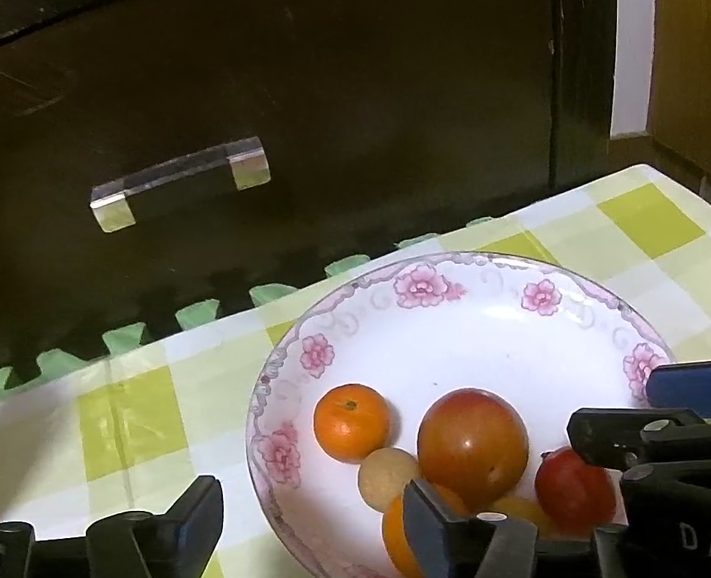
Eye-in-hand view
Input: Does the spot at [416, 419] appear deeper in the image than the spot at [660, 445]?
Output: yes
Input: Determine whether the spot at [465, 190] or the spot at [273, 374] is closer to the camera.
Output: spot at [273, 374]
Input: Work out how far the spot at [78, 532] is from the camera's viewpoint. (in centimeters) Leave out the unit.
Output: 21.9
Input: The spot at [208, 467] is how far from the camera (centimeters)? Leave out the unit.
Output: 24.4
